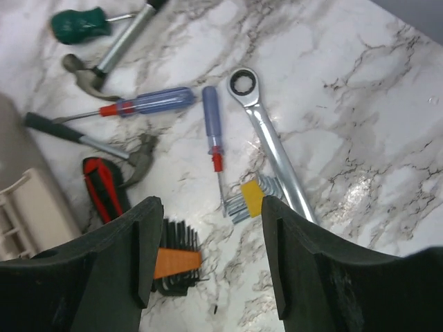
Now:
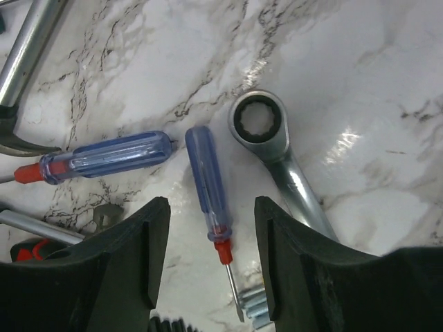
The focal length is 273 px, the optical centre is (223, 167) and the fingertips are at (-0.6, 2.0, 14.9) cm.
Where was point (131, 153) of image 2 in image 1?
[170, 98]
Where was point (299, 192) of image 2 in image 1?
[266, 129]
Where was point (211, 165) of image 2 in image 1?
[215, 110]
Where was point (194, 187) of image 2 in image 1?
[203, 121]
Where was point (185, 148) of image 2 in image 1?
[201, 101]
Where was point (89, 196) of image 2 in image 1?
[138, 130]
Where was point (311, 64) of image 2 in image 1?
[274, 57]
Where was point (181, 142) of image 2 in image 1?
[199, 97]
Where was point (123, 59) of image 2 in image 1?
[173, 51]
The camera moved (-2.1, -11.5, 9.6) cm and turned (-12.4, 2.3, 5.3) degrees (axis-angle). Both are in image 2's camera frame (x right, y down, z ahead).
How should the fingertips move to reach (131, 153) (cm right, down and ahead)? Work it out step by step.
Same point in image 1: (170, 98)
Lens distortion: small
Corrected for the turn = (170, 98) rotated by (12.4, -2.3, -5.3) degrees = (144, 36)
Parallax in y = 36 - 153 = -117 px
Pixels from centre = 36 - 167 = -131 px
Depth = (focal length * move down - pixels from centre * move ahead) / parallax = (273 * (-11.5) - (-131) * 9.6) / (-117) = (-3139.5 - (-1257.6)) / (-117) = -1881.9 / (-117) = 16.1 cm
Right of the camera = (x - centre x) * depth / focal length = (131 - 223) * 16.1 / 273 = -5.4 cm
Down from the camera = (y - centre y) * depth / focal length = (153 - 167) * 16.1 / 273 = -0.8 cm
From the fingertips = (right, down, depth) - fingertips = (-5.4, -0.8, 16.1) - (-0.6, 2.0, 14.9) = (-4.8, -2.8, 1.2) cm
Between the fingers? no
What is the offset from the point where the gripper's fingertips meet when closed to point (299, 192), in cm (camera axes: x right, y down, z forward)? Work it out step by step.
Same point in image 1: (266, 129)
Lens distortion: small
Corrected for the turn = (266, 129) rotated by (12.4, -2.3, -5.3) degrees = (250, 63)
Parallax in y = 63 - 192 = -129 px
Pixels from centre = 63 - 167 = -104 px
Depth = (focal length * move down - pixels from centre * move ahead) / parallax = (273 * (-11.5) - (-104) * 9.6) / (-129) = (-3139.5 - (-998.4)) / (-129) = -2141.1 / (-129) = 16.6 cm
Right of the camera = (x - centre x) * depth / focal length = (299 - 223) * 16.6 / 273 = 4.6 cm
Down from the camera = (y - centre y) * depth / focal length = (192 - 167) * 16.6 / 273 = 1.5 cm
From the fingertips = (right, down, depth) - fingertips = (4.6, 1.5, 16.6) - (-0.6, 2.0, 14.9) = (5.2, -0.5, 1.7) cm
Between the fingers? no
